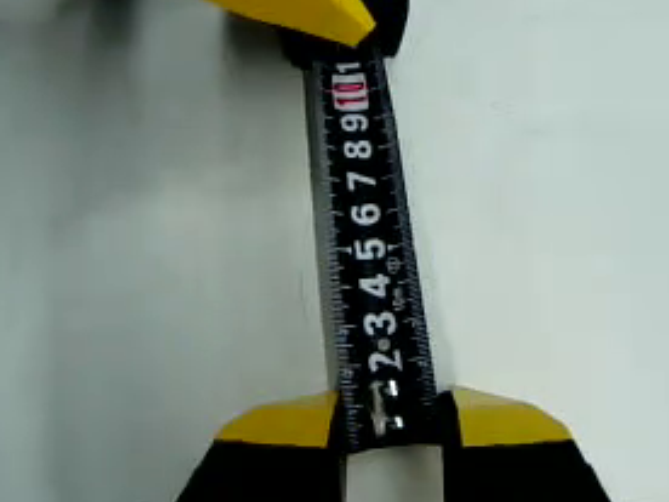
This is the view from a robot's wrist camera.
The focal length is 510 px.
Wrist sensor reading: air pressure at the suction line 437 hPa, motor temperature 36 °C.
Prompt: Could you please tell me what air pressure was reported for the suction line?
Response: The reported suction line air pressure is 437 hPa.

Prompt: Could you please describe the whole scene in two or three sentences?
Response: A black measuring tape with white numbers runs up the middle of the view against a pale, plain background. Its lower end lies between two yellow-tipped black gripper jaws at the bottom. Another yellow and black shape is partly visible at the top, and a soft shadow falls on the left side.

Prompt: From this vantage point, how far off is the point at x=539, y=209 in metres?
Response: The depth is 0.143 m.

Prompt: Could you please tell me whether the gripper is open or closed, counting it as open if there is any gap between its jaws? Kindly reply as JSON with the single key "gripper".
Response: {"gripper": "open"}

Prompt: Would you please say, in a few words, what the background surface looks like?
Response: A plain, pale whitish surface.

